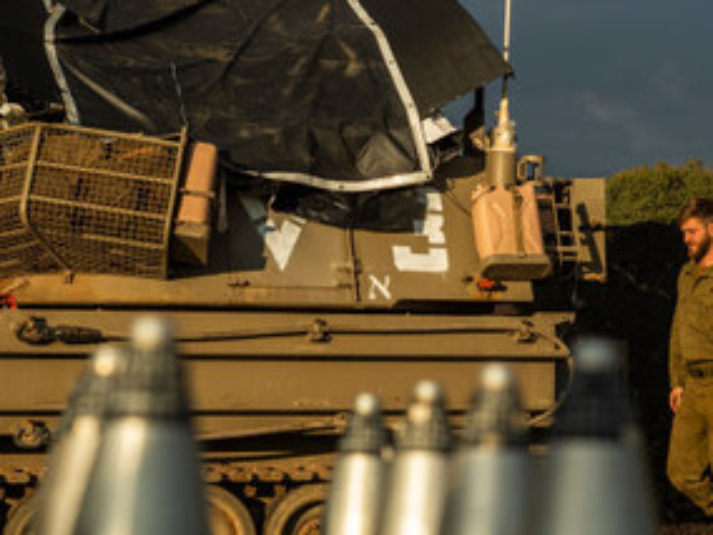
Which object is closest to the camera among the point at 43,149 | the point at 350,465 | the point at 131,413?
the point at 131,413

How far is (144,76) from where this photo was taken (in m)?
10.4

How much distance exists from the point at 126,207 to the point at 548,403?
2974mm

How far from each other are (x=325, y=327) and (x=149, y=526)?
8389mm

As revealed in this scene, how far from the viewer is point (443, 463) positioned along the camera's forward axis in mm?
2121

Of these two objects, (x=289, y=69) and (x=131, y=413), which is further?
(x=289, y=69)

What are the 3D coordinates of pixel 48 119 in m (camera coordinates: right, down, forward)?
(-1.83, -0.88, 9.90)

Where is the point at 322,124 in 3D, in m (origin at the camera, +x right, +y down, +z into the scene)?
(-0.21, -0.90, 10.45)

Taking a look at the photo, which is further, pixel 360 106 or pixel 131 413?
pixel 360 106

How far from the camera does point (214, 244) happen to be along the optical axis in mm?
10225

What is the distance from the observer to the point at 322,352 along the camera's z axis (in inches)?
400

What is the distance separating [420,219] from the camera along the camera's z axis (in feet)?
34.9

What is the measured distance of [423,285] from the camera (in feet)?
34.4

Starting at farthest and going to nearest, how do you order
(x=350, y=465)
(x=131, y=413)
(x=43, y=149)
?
(x=43, y=149) > (x=350, y=465) > (x=131, y=413)

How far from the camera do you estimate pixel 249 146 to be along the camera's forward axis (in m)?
10.2

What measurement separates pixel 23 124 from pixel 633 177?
20691 mm

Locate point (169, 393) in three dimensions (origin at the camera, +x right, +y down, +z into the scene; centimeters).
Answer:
(-21, 14, 184)

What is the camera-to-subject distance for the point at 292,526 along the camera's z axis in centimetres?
1028

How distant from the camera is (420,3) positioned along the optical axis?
1144 centimetres

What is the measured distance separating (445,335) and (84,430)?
8.31m

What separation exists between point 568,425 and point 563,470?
50 millimetres

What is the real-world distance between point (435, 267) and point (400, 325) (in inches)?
19.0

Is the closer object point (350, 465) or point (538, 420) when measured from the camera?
point (350, 465)
